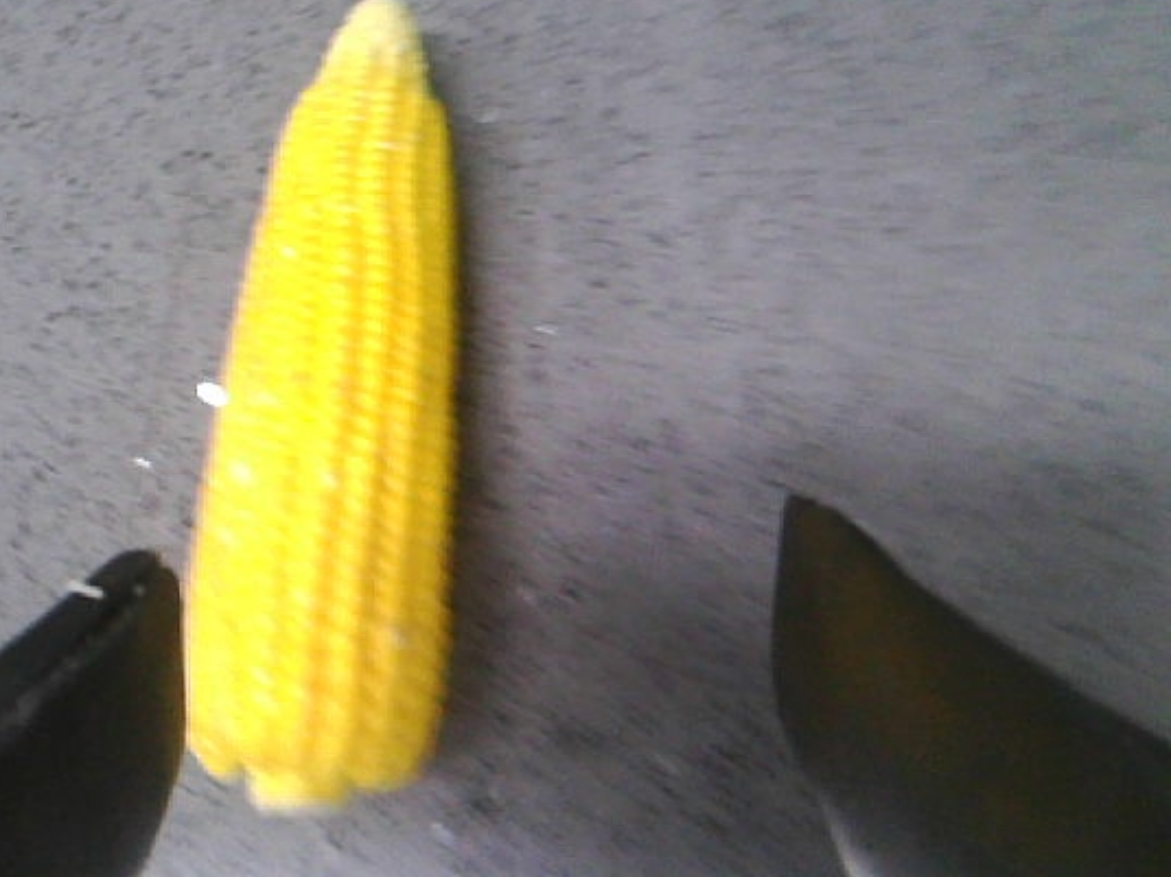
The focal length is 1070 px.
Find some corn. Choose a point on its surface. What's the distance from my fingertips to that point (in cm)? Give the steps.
Where the fingertips would meet: at (491, 622), depth ≈ 11.7 cm
Corn: at (318, 630), depth ≈ 19.9 cm
Forward = object depth − fingertip depth = 19.9 − 11.7 = 8.2 cm
Right of the fingertips ≈ -3.0 cm
Down from the fingertips ≈ 2.4 cm
Total distance = √(forward² + right² + down²) = √(8.2² + (-3.0)² + 2.4²) = 9.1 cm
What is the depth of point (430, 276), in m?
0.241
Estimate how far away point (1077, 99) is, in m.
0.278
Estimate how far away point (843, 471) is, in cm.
24.6
